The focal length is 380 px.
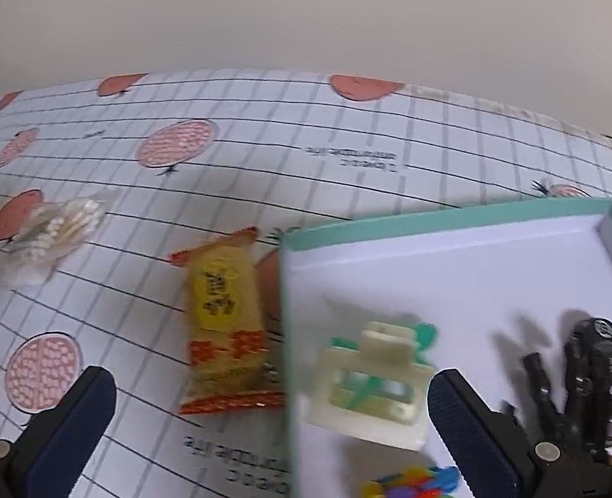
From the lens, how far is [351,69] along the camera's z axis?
1.145ft

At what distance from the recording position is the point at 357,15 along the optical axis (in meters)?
0.312

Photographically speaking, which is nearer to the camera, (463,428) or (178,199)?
(463,428)

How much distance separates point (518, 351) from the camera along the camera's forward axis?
0.576 ft

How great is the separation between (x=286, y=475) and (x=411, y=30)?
369 mm

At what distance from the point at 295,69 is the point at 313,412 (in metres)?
0.325

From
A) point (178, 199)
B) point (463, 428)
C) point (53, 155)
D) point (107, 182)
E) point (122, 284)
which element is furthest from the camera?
point (53, 155)

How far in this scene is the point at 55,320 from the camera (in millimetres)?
216

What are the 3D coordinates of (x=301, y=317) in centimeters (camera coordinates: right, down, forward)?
(-0.2, 3.6, 19.9)

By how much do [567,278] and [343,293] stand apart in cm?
14.5

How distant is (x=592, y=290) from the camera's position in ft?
0.619

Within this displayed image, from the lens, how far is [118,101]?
1.195 feet

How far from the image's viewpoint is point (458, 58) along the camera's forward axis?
316 millimetres

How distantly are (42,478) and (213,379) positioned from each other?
115mm

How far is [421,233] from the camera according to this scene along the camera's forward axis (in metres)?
0.207

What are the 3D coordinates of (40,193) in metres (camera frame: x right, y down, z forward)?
(-0.254, -0.056, 0.295)

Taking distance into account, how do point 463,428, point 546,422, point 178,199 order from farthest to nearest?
point 178,199 → point 546,422 → point 463,428

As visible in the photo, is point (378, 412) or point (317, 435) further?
point (317, 435)

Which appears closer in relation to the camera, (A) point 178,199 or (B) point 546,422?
(B) point 546,422

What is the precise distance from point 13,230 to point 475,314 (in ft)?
1.234

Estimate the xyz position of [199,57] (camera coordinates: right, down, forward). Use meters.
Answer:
(-0.118, -0.223, 0.384)

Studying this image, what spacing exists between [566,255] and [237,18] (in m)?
0.370

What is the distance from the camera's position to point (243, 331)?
17.6 centimetres
